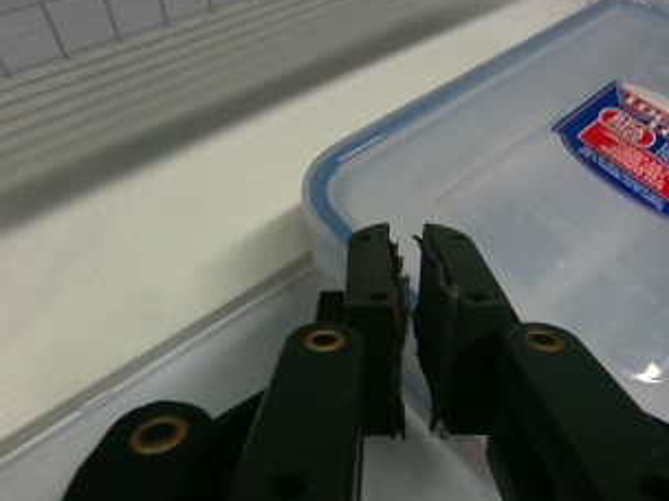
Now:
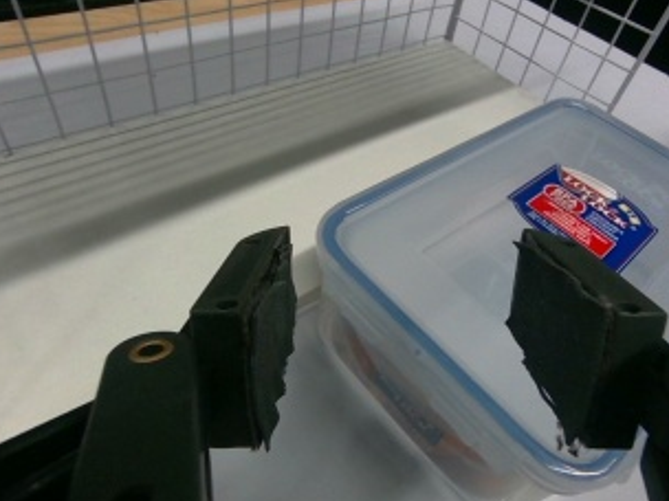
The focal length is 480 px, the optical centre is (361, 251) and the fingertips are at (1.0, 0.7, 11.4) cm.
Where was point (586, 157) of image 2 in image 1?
[653, 69]
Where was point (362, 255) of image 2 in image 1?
[358, 212]
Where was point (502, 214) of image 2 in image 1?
[540, 149]
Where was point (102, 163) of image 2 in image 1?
[55, 106]
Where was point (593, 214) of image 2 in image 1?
[665, 146]
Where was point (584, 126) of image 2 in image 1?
[648, 29]
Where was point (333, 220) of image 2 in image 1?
[323, 170]
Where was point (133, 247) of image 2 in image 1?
[93, 208]
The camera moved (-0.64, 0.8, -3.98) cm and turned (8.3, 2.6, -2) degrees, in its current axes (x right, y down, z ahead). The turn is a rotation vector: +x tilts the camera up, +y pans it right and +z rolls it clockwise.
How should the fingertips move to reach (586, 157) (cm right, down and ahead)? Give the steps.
Match in image 1: (653, 69)
Lens distortion: small
With the camera's turn undone = (653, 69) rotated by (-8.3, -2.6, 2) degrees = (618, 157)
Disparity in x = 618 - 586 = 32 px
Pixels from centre = 618 - 361 = 257 px
Depth = (focal length × move right - pixels from centre × move ahead) / disparity = (480 × (-0.64) - 257 × (-3.98)) / 32 = (-307.2 - (-1022.86)) / 32 = 715.66 / 32 = 22.4 cm
Right of the camera ≈ 10.6 cm
Down from the camera ≈ -4.4 cm
From the fingertips = (right, down, depth) - fingertips = (10.6, -4.4, 22.4) - (1.0, 0.7, 11.4) = (9.6, -5.1, 11.0) cm
Is that point where the fingertips would close? no
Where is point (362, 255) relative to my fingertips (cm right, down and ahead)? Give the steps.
Match in image 1: (358, 212)
Lens distortion: small
With the camera's turn undone = (358, 212) rotated by (-8.3, -2.6, 2) degrees = (336, 281)
Disparity in x = 336 - 362 = -26 px
Pixels from centre = 336 - 361 = -25 px
Depth = (focal length × move right - pixels from centre × move ahead) / disparity = (480 × (-0.64) - (-25) × (-3.98)) / (-26) = (-307.2 - 99.5) / (-26) = -406.7 / (-26) = 15.6 cm
Right of the camera = (x - centre x) × depth / focal length = (362 - 361) × 15.6 / 480 = 0.0 cm
Down from the camera = (y - centre y) × depth / focal length = (255 - 251) × 15.6 / 480 = 0.1 cm
From the fingertips = (right, down, depth) - fingertips = (0.0, 0.1, 15.6) - (1.0, 0.7, 11.4) = (-1.0, -0.6, 4.2) cm
Is that point where the fingertips would close? no
